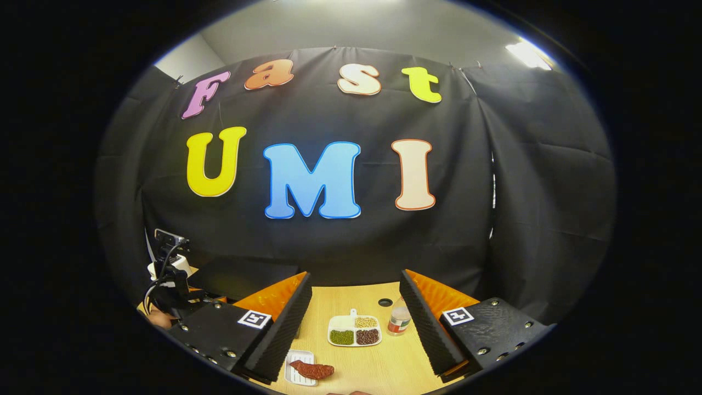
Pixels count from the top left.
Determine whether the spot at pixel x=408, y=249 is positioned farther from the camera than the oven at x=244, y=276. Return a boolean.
true
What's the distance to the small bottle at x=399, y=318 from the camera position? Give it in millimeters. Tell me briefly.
Around 334 millimetres.
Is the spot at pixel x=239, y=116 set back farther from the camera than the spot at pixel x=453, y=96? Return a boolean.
false
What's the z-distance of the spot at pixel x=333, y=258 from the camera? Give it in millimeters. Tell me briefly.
616 millimetres, roughly.
